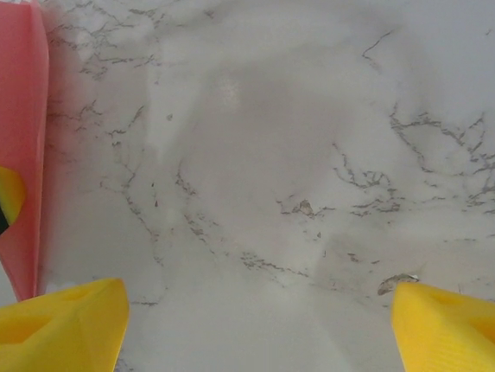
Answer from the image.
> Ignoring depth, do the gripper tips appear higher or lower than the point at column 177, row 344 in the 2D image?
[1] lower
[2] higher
2
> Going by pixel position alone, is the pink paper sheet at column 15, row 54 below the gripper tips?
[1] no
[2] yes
1
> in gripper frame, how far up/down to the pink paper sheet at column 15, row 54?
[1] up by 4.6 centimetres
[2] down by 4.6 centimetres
1
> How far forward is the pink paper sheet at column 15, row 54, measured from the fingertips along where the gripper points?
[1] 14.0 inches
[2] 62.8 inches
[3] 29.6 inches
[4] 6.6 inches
4
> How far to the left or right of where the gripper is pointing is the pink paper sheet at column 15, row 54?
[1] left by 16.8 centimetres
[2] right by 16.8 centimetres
1
